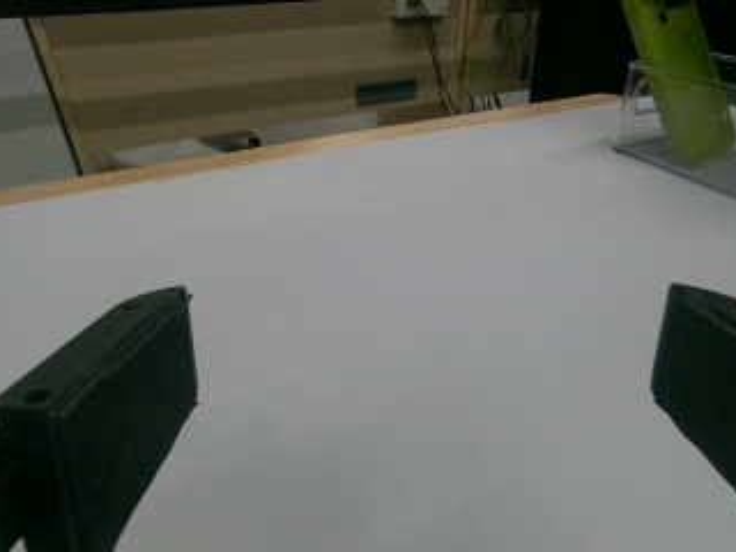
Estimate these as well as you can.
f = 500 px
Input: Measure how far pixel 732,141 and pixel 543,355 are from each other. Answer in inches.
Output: 10.2 inches
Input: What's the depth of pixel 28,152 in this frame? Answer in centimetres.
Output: 122.4 centimetres
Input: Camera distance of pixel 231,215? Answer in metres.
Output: 0.347 metres
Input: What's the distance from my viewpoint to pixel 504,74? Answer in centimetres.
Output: 170.8 centimetres
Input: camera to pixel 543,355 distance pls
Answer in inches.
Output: 8.8 inches
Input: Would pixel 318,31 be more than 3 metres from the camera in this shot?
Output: no
